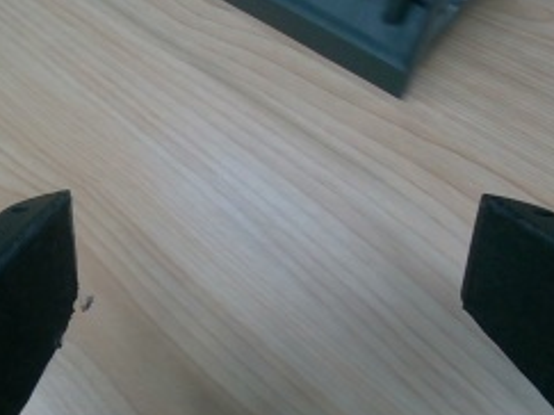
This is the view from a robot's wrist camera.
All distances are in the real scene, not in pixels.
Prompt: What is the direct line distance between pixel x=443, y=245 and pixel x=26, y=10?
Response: 8.2 inches.

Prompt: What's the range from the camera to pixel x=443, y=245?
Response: 6.5 inches.

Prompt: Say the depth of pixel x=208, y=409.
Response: 5.2 inches.

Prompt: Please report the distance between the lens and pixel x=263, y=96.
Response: 7.7 inches.

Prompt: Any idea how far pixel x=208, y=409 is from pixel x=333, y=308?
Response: 1.8 inches.

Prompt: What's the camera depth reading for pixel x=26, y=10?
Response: 8.7 inches.

